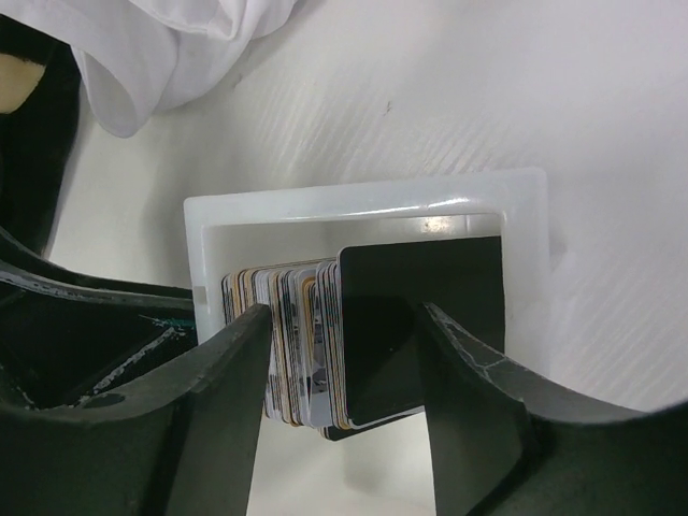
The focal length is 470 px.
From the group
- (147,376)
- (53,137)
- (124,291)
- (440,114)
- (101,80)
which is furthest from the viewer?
(53,137)

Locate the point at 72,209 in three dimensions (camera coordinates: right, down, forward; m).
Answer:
(-0.197, -0.035, 0.336)

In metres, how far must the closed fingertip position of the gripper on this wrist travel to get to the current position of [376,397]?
0.03

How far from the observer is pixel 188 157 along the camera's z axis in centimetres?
27.0

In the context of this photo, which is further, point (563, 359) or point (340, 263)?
point (563, 359)

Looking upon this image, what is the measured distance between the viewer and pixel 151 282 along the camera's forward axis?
0.30m

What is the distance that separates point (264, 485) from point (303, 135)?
0.20 metres

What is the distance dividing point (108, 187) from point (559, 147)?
276 mm

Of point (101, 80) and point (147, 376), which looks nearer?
point (147, 376)

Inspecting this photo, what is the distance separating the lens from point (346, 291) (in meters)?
0.14

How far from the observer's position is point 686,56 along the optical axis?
15.0 cm

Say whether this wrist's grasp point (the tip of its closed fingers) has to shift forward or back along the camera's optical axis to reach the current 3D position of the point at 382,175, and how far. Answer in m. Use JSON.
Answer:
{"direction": "forward", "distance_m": 0.061}

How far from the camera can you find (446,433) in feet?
0.33

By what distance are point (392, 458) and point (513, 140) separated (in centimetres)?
15.8

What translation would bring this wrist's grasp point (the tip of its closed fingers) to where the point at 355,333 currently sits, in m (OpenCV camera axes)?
(0.005, 0.007, -0.002)

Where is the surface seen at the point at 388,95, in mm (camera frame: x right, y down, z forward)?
(20, -71, 204)

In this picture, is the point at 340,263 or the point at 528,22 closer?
the point at 340,263

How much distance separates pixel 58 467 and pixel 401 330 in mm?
115

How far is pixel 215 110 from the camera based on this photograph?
25.5 cm

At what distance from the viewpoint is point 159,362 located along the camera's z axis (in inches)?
6.70

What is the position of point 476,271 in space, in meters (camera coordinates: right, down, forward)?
(0.045, 0.005, 0.155)

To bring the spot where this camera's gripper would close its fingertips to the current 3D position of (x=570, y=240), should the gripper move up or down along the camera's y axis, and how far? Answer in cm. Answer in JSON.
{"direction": "up", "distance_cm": 2.4}

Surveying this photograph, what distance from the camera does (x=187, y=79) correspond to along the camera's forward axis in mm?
240

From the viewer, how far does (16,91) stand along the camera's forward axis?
27.6 cm

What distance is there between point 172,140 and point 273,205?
14.8cm

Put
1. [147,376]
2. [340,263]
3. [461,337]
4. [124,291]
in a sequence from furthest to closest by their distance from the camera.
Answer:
1. [124,291]
2. [340,263]
3. [461,337]
4. [147,376]

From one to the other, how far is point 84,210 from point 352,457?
24.9 cm
